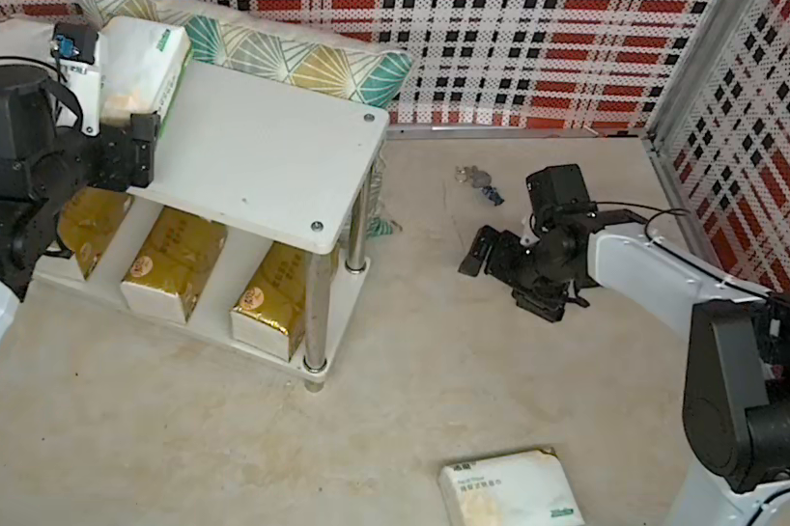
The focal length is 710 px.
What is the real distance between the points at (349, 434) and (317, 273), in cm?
29.3
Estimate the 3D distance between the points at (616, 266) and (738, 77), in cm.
59.8
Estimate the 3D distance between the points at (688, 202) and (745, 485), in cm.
79.1
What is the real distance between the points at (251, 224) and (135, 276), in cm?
26.6
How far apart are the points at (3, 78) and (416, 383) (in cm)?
66.0
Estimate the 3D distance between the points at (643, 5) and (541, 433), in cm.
66.6
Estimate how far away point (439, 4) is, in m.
1.107
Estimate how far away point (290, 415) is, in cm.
91.9
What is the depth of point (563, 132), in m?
1.264
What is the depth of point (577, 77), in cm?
120.6
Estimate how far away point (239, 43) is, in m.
0.827
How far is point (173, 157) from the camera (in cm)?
74.2
